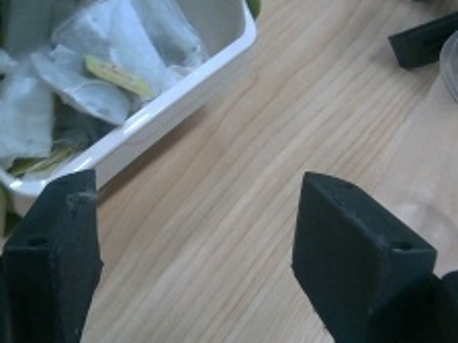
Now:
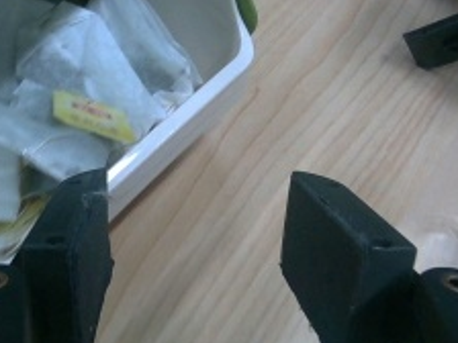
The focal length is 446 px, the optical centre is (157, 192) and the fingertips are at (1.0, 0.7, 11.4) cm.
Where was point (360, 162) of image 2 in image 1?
[345, 143]
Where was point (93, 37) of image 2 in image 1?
[119, 14]
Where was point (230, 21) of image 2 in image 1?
[236, 8]
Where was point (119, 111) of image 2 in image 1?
[138, 77]
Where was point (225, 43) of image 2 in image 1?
[232, 26]
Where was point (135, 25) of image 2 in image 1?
[156, 6]
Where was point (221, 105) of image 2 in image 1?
[225, 77]
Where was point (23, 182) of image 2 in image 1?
[55, 125]
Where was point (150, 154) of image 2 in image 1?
[164, 108]
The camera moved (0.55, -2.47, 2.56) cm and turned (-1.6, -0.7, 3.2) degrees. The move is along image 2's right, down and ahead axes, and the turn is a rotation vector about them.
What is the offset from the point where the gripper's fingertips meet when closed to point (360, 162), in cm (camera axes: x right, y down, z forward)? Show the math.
Match in image 1: (345, 143)
Lens distortion: small
With the camera's turn undone = (345, 143) rotated by (1.6, 0.7, -3.2) degrees = (349, 119)
Parallax in y = 119 - 162 = -43 px
Pixels from centre = 119 - 192 = -73 px
Depth = (focal length * move down - pixels from centre * move ahead) / parallax = (446 * (-2.47) - (-73) * 2.56) / (-43) = (-1101.62 - (-186.88)) / (-43) = -914.74 / (-43) = 21.3 cm
Right of the camera = (x - centre x) * depth / focal length = (360 - 157) * 21.3 / 446 = 9.7 cm
Down from the camera = (y - centre y) * depth / focal length = (162 - 192) * 21.3 / 446 = -1.4 cm
From the fingertips = (right, down, depth) - fingertips = (9.7, -1.4, 21.3) - (1.0, 0.7, 11.4) = (8.7, -2.1, 9.9) cm
Between the fingers? no
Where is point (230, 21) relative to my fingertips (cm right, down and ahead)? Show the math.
Match in image 1: (236, 8)
Lens distortion: small
With the camera's turn undone = (236, 8) rotated by (1.6, 0.7, -3.2) degrees = (232, -12)
Parallax in y = -12 - 21 = -33 px
Pixels from centre = -12 - 192 = -204 px
Depth = (focal length * move down - pixels from centre * move ahead) / parallax = (446 * (-2.47) - (-204) * 2.56) / (-33) = (-1101.62 - (-522.24)) / (-33) = -579.38 / (-33) = 17.6 cm
Right of the camera = (x - centre x) * depth / focal length = (230 - 157) * 17.6 / 446 = 2.9 cm
Down from the camera = (y - centre y) * depth / focal length = (21 - 192) * 17.6 / 446 = -6.7 cm
From the fingertips = (right, down, depth) - fingertips = (2.9, -6.7, 17.6) - (1.0, 0.7, 11.4) = (1.9, -7.4, 6.2) cm
Between the fingers? no
